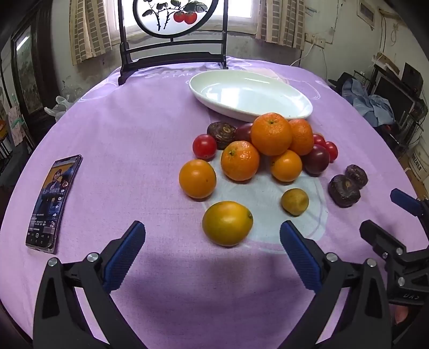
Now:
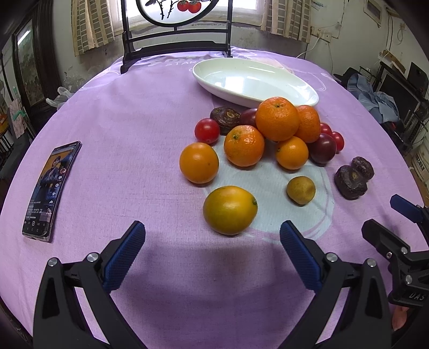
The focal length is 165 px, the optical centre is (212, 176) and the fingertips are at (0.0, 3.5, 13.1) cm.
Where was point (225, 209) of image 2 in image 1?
[223, 223]
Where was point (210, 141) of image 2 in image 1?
[207, 156]
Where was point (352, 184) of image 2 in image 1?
[345, 192]
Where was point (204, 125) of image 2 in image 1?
[201, 141]
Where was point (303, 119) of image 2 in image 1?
[297, 133]
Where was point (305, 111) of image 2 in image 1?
[298, 125]
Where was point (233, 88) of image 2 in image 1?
[228, 103]
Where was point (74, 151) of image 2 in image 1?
[75, 164]
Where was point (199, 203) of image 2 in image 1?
[198, 217]
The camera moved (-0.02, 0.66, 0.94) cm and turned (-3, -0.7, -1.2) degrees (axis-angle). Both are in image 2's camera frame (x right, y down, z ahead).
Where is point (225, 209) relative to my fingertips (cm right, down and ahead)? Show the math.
Match in image 1: (223, 223)
Lens distortion: small
Without the rotation = (223, 223) rotated by (3, 0.7, 1.2) degrees = (224, 214)
Disparity in y = 214 − 209 = 5 px, too small to triangulate
Depth ≈ 10.9 cm
Right of the camera = (x − centre x) × depth / focal length = (225 − 212) × 10.9 / 165 = 0.9 cm
Down from the camera = (y − centre y) × depth / focal length = (209 − 176) × 10.9 / 165 = 2.2 cm
From the fingertips = (right, down, depth) − fingertips = (0.9, 2.2, 10.9) − (0.0, 3.5, 13.1) = (0.9, -1.3, -2.2) cm
Between the fingers? no
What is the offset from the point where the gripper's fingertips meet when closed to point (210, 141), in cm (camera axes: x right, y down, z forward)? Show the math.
Match in image 1: (207, 156)
Lens distortion: small
Without the rotation = (207, 156) rotated by (3, 0.7, 1.2) degrees = (210, 147)
Disparity in y = 147 − 141 = 6 px, too small to triangulate
Depth ≈ 18.3 cm
Right of the camera = (x − centre x) × depth / focal length = (210 − 212) × 18.3 / 165 = -0.2 cm
Down from the camera = (y − centre y) × depth / focal length = (141 − 176) × 18.3 / 165 = -3.9 cm
From the fingertips = (right, down, depth) − fingertips = (-0.2, -3.9, 18.3) − (0.0, 3.5, 13.1) = (-0.2, -7.4, 5.2) cm
Between the fingers? no
